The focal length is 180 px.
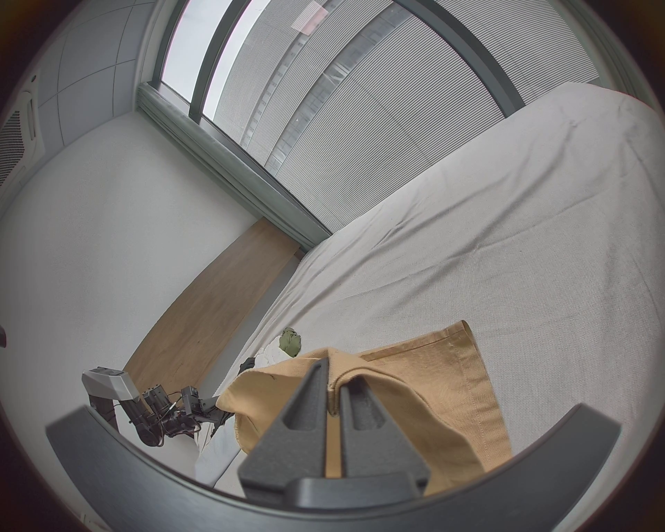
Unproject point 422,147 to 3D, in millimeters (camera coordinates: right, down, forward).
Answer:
(467, -621, 758)

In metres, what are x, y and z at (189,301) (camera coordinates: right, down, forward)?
(-0.822, 0.194, 0.857)

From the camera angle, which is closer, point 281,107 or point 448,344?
point 448,344

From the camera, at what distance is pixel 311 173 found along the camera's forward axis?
1.11 meters

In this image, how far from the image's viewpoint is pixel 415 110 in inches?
25.79

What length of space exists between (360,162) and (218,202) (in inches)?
42.80

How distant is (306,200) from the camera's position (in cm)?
127.6

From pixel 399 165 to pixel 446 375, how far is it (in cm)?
101.1

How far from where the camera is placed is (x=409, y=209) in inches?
21.83

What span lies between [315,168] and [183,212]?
0.98m

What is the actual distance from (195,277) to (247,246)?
408 mm

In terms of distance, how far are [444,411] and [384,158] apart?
3.516 feet

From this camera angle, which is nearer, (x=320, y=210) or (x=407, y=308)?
(x=407, y=308)

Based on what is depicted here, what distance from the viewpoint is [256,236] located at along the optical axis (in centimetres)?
126.6

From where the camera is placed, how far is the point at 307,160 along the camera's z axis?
1.06m

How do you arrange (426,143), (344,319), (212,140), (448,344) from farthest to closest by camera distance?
(212,140), (426,143), (344,319), (448,344)

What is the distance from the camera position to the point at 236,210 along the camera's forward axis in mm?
1284

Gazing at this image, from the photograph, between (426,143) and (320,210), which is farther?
(320,210)

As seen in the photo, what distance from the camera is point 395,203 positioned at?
2.369 ft

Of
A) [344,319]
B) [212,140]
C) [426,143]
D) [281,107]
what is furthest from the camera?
[212,140]

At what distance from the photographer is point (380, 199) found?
103.9cm

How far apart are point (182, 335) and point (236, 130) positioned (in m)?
1.44

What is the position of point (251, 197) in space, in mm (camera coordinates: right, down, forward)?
(-594, -518, 1209)
